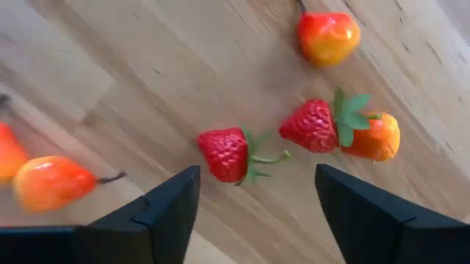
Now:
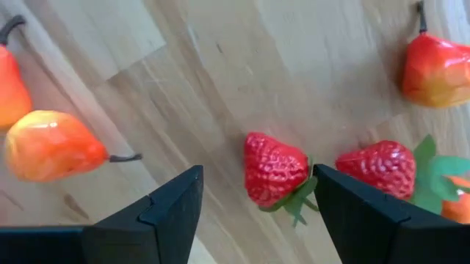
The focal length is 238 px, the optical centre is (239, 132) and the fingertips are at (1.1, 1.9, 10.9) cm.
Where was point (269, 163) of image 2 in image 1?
[216, 148]
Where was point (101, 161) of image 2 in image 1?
[92, 185]
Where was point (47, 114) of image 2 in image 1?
[40, 159]
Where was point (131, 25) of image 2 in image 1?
[85, 76]
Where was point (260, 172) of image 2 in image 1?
[212, 157]
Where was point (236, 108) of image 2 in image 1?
[186, 113]
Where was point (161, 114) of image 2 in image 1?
[130, 135]
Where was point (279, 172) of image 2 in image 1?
[223, 150]
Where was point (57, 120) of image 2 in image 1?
[49, 161]
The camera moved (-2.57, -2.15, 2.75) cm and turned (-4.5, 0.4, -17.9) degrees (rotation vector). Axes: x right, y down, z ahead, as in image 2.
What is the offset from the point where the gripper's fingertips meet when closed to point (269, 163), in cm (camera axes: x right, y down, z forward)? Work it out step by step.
Same point in image 1: (216, 148)
Lens distortion: small
With the camera's turn undone = (216, 148) rotated by (4.5, -0.4, 17.9) degrees = (213, 121)
Shift in x = 213 - 269 = -56 px
Pixels from centre = 213 - 239 = -26 px
Depth = (focal length * move right - pixels from centre * move ahead) / shift = (238 * (-2.57) - (-26) * 2.75) / (-56) = (-611.66 - (-71.5)) / (-56) = -540.16 / (-56) = 9.6 cm
Right of the camera = (x - centre x) * depth / focal length = (269 - 239) * 9.6 / 238 = 1.2 cm
Down from the camera = (y - centre y) * depth / focal length = (163 - 132) * 9.6 / 238 = 1.3 cm
Offset = (right, down, depth) - fingertips = (1.2, 1.3, 9.6) - (1.1, 1.9, 10.9) = (0.1, -0.6, -1.3) cm
Is that point where the fingertips would close? yes
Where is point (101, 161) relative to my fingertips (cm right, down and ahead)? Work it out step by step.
Same point in image 1: (92, 185)
Lens distortion: small
With the camera's turn undone = (92, 185) rotated by (4.5, -0.4, 17.9) degrees = (84, 119)
Shift in y = 119 - 161 = -42 px
Pixels from centre = 119 - 132 = -13 px
Depth = (focal length * move down - pixels from centre * move ahead) / shift = (238 * (-2.15) - (-13) * 2.75) / (-42) = (-511.7 - (-35.75)) / (-42) = -475.95 / (-42) = 11.3 cm
Right of the camera = (x - centre x) * depth / focal length = (101 - 239) * 11.3 / 238 = -6.6 cm
Down from the camera = (y - centre y) * depth / focal length = (161 - 132) * 11.3 / 238 = 1.4 cm
Offset = (right, down, depth) - fingertips = (-6.6, 1.4, 11.3) - (1.1, 1.9, 10.9) = (-7.7, -0.5, 0.4) cm
Is that point where the fingertips would close? no
